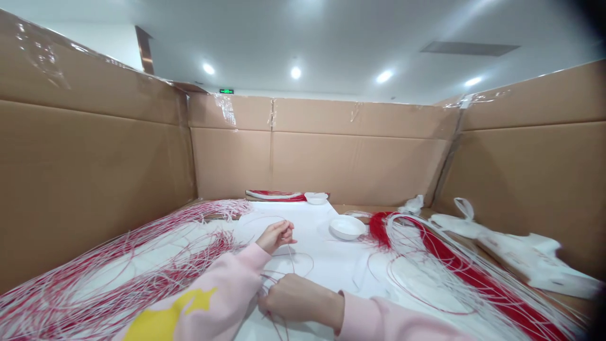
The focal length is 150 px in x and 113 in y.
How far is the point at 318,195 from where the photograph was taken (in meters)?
0.75

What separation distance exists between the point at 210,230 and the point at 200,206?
0.602ft

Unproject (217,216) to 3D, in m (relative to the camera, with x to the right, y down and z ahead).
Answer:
(-0.306, 0.238, 0.572)

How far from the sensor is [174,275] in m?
0.31

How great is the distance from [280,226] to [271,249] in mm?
59

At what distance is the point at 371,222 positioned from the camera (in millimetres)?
574

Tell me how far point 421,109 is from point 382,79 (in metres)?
4.26

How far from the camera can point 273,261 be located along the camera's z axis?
375 millimetres

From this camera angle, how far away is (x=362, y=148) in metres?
0.67

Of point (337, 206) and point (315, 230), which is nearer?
point (315, 230)

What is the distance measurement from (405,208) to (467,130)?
0.51m

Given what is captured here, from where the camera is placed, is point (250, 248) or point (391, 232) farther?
point (391, 232)

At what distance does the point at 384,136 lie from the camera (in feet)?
2.15

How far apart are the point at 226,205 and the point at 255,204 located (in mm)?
126

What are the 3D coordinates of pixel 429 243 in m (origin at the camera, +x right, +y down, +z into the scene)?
(0.428, 0.315, 0.477)

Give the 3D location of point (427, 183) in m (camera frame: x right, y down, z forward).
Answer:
(0.642, 0.087, 0.729)

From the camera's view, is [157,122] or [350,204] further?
[350,204]

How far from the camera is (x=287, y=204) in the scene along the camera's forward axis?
0.72 metres

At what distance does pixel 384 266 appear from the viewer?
0.38 m

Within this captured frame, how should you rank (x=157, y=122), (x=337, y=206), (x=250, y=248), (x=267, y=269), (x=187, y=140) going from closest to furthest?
(x=250, y=248)
(x=267, y=269)
(x=157, y=122)
(x=187, y=140)
(x=337, y=206)

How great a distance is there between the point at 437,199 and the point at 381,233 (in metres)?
0.52

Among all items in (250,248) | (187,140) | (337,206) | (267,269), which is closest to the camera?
(250,248)

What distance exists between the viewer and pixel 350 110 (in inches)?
24.56
